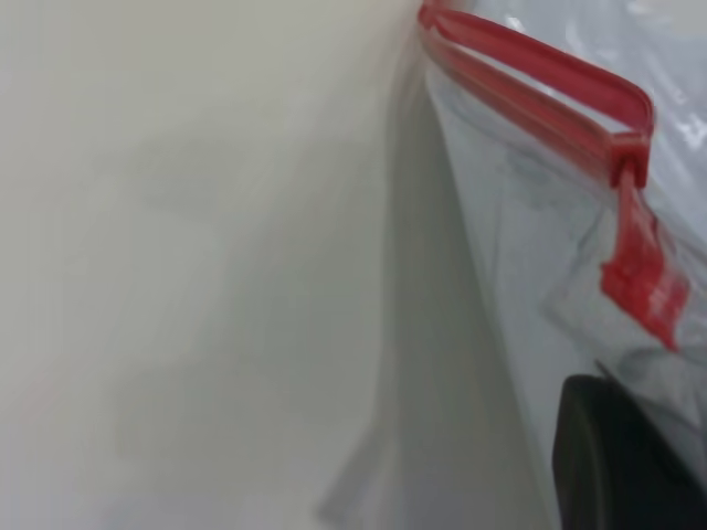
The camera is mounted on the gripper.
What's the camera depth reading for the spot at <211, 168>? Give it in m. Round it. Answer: 0.26 m
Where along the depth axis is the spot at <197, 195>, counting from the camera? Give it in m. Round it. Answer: 0.26 m
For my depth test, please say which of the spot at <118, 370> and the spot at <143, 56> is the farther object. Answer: The spot at <143, 56>
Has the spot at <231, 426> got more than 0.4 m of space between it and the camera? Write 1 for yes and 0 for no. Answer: 0
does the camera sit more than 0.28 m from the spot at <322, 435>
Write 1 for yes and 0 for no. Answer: 0
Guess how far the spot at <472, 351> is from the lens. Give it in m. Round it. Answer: 0.25 m
